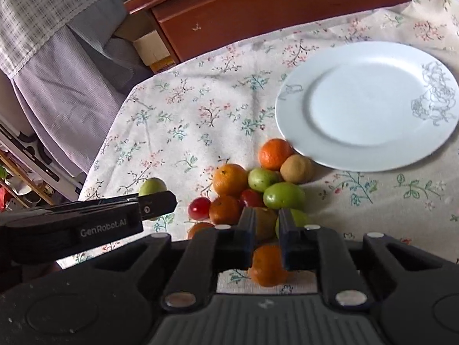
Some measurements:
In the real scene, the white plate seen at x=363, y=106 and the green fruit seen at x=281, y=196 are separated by 14 cm, point to point.
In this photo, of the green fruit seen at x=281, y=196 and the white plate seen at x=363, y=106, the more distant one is the white plate.
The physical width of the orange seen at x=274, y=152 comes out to 3 cm.
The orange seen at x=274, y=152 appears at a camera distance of 27 cm.
